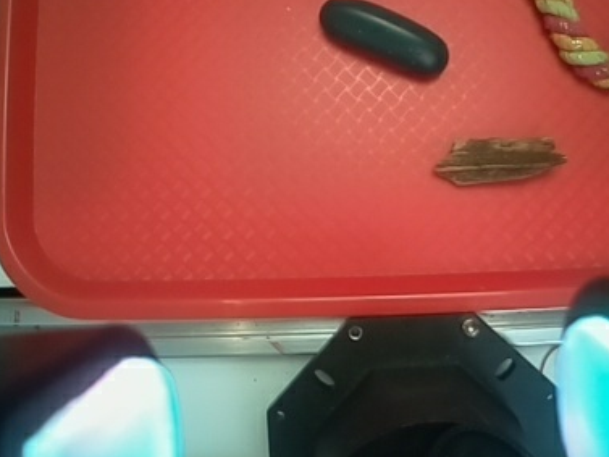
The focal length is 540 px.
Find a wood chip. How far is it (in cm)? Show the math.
Location: (498, 160)
Edge pixels: (439, 162), (565, 160)
Apparent span = √((565 - 439)² + (162 - 160)²) = 126 px
Real span ≈ 7.0 cm
Distance = focal length × real span / apparent span = 540 × 7.0 / 126 = 30.0 cm
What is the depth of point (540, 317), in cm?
29.2
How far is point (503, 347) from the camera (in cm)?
27.2
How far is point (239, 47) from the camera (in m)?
0.304
